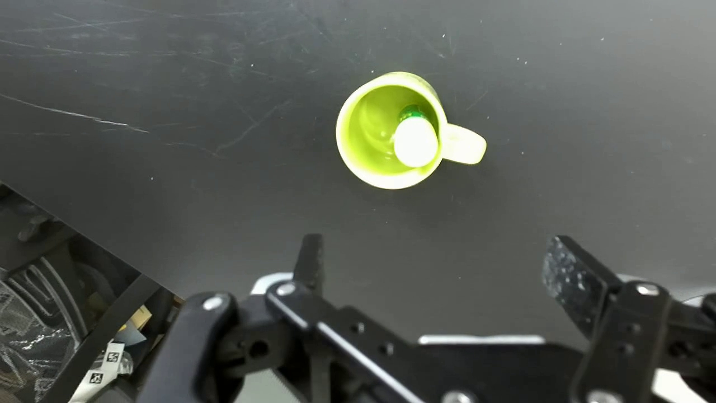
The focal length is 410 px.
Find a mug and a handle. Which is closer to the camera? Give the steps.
Mug: at (366, 125), depth ≈ 40.7 cm
Handle: at (463, 143), depth ≈ 33.2 cm
Depths: 33.2 < 40.7
Closer: handle
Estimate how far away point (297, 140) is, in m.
0.432
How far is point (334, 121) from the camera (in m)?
0.419
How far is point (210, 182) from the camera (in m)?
0.466
